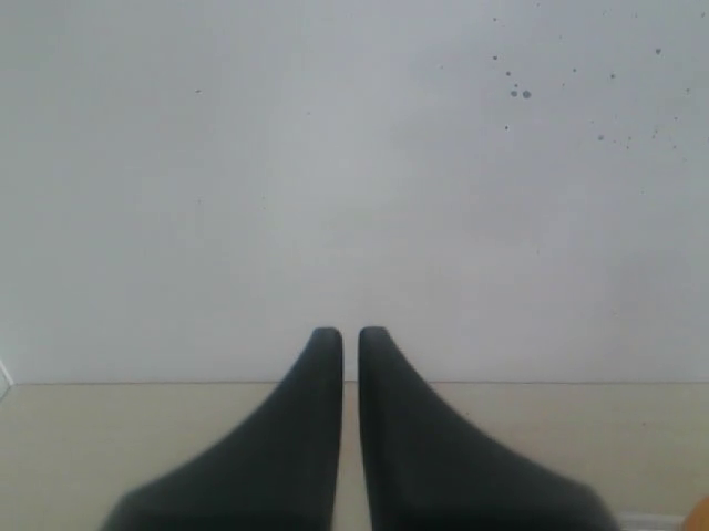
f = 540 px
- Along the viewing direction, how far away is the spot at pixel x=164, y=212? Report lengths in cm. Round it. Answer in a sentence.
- It's roughly 49 centimeters from the lens.
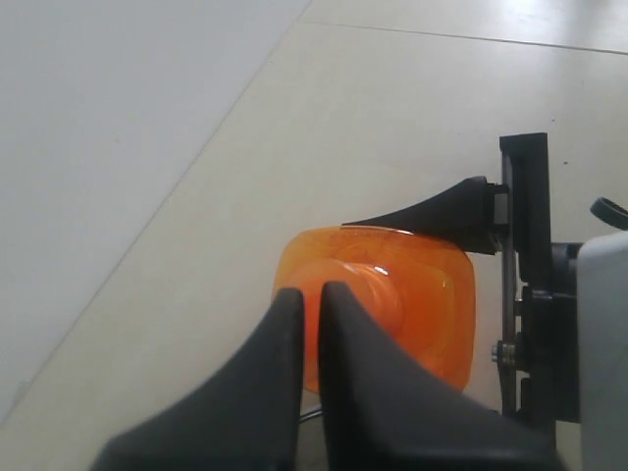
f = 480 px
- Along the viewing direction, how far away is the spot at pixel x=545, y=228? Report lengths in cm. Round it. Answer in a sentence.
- It's roughly 20 centimeters from the lens.
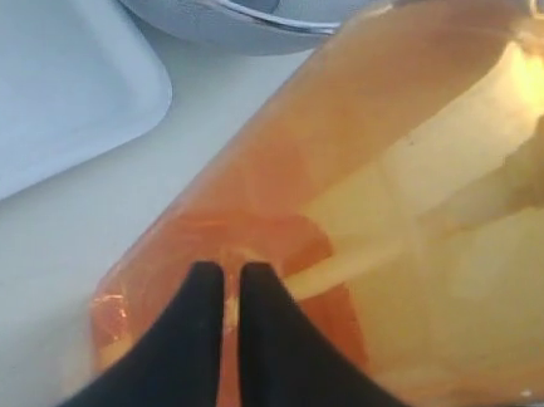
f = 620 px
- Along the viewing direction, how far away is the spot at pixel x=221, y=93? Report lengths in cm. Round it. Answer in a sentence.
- It's roughly 34 centimeters from the lens.
